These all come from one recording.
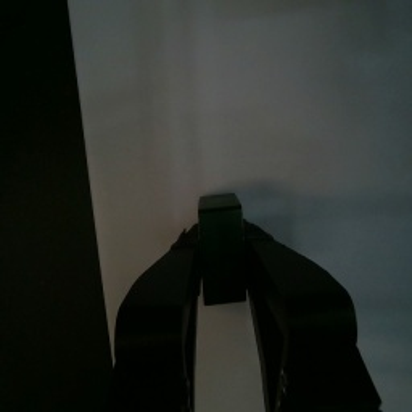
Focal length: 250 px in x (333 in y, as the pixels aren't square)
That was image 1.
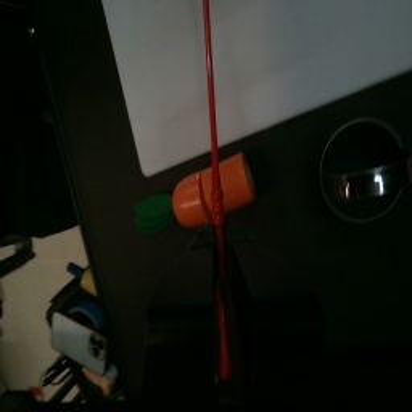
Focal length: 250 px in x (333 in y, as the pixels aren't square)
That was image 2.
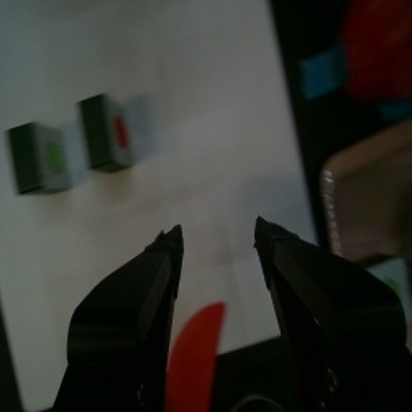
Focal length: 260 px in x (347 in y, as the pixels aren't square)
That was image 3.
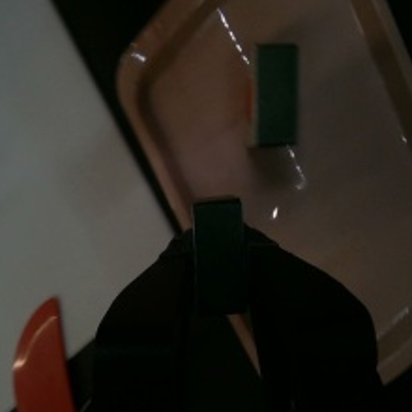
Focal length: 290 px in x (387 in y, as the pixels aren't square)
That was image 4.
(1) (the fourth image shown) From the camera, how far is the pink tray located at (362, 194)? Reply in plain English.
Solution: The camera sees the pink tray located at (362, 194) at a depth of 18.5 centimeters.
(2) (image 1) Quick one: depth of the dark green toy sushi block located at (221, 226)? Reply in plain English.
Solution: The estimated depth of the dark green toy sushi block located at (221, 226) from the camera is 11.5 centimeters.
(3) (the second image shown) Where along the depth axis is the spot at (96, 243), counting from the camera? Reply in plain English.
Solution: Judging by eye, the spot at (96, 243) is 31.5 centimeters from the camera.
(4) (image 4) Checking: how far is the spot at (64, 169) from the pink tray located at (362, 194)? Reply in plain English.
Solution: Measured point to point, the spot at (64, 169) and the pink tray located at (362, 194) are 18.7 centimeters apart.
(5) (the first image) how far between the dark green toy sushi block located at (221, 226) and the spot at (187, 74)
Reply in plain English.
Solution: Measured point to point, the dark green toy sushi block located at (221, 226) and the spot at (187, 74) are 7.0 centimeters apart.
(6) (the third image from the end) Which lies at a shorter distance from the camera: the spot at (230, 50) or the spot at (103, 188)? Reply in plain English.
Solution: The nearer to the camera, of the spot at (230, 50) and the spot at (103, 188), is the spot at (230, 50).
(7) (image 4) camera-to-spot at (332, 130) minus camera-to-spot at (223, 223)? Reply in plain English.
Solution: The difference in camera distance, the spot at (332, 130) minus the spot at (223, 223), is 6.4 centimeters.
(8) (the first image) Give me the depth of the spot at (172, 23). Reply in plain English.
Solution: The depth at the spot at (172, 23) is 13.8 centimeters.
